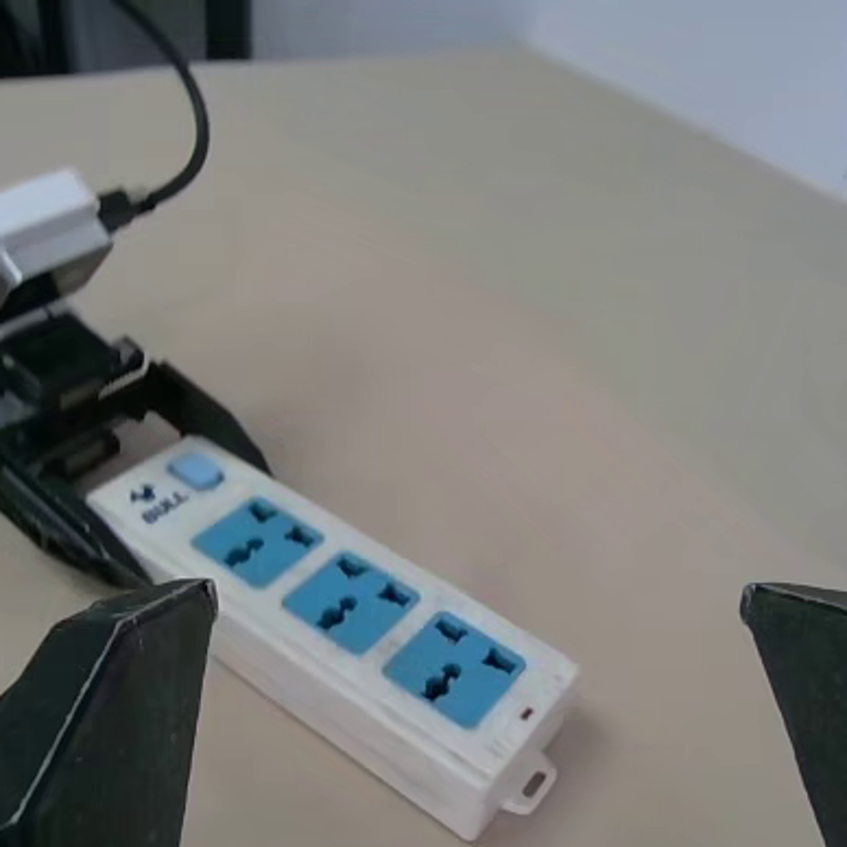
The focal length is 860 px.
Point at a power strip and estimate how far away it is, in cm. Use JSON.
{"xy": [383, 655], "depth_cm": 26.4}
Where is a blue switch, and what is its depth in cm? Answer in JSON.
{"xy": [197, 470], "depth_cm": 31.5}
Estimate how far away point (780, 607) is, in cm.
9.4
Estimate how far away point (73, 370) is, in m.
0.303
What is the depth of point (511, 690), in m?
0.260
